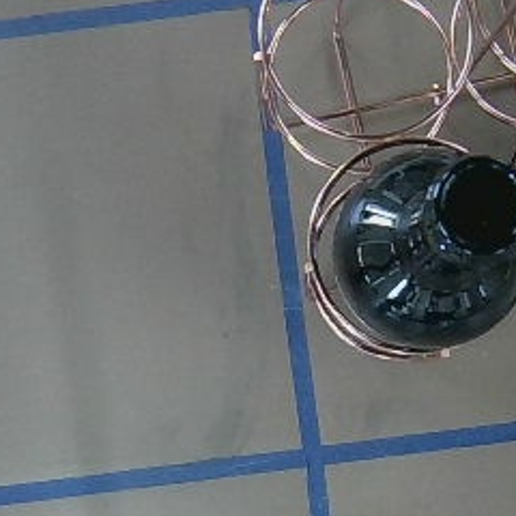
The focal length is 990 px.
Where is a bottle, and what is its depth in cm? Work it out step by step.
Position in the image: (396, 254)
Edge pixels: (433, 149), (433, 349)
Size in the image = 349 − 149 = 200 px
Actual size ≈ 7.1 cm
Depth = focal length × actual size / size in the image = 990 × 7.1 / 200 = 35.1 cm
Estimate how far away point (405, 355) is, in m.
0.50
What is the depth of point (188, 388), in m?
0.51
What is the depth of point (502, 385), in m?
0.51
